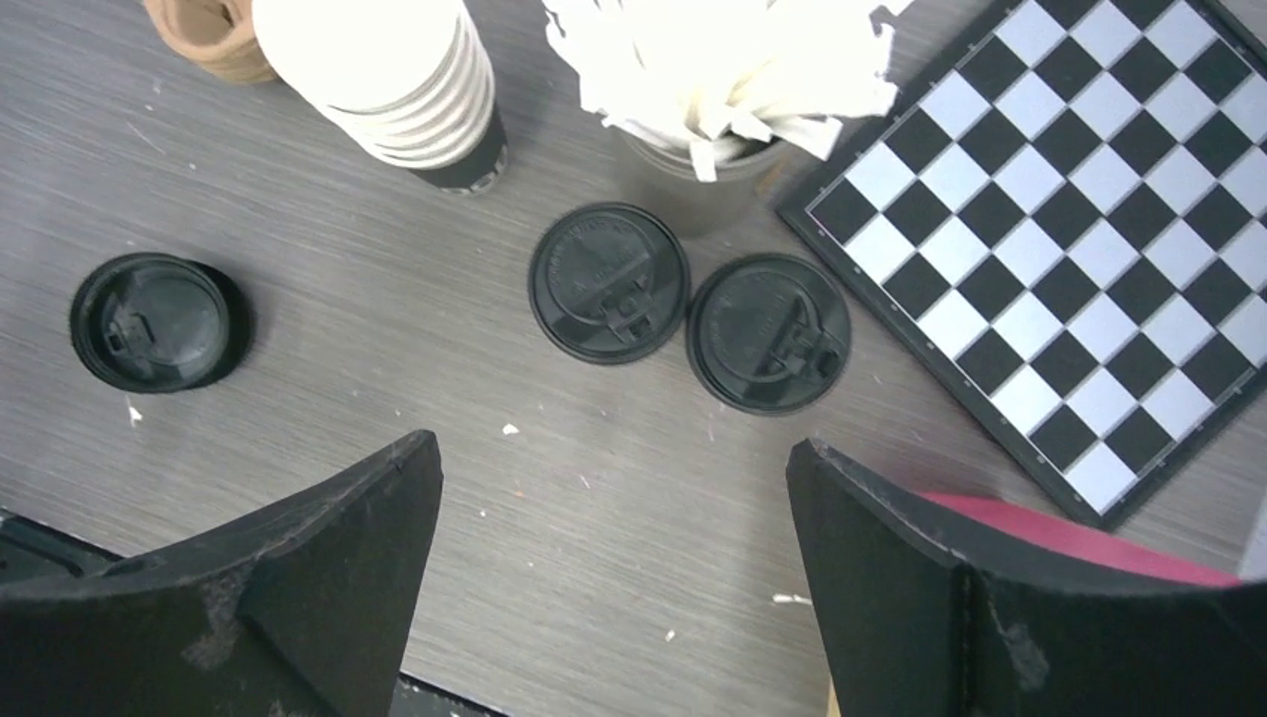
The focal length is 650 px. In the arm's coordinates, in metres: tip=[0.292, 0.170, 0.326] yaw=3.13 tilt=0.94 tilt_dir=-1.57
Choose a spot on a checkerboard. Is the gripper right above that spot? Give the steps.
Checkerboard: pixel (1076, 224)
Spot straight below the gripper: (629, 418)
Gap right in the image ~ 0.307 m
Gap up in the image ~ 0.133 m
Image right, in the arm's axes = (cos(yaw), sin(yaw)) = (cos(3.13), sin(3.13)) = (-1.000, 0.012)
Image up, in the arm's axes = (-sin(yaw), cos(yaw)) = (-0.012, -1.000)
Move = gap right * image right + gap up * image up = 0.307 * (-1.000, 0.012) + 0.133 * (-0.012, -1.000) = (-0.309, -0.129) m
Goal = tip + move = (0.292, 0.170) + (-0.309, -0.129) = (-0.017, 0.041) m
Length of the move = sqrt((-0.309)**2 + (-0.129)**2) = 0.335 m
Lined up (within 0.02 m)? 0.335 >= 0.02, so no
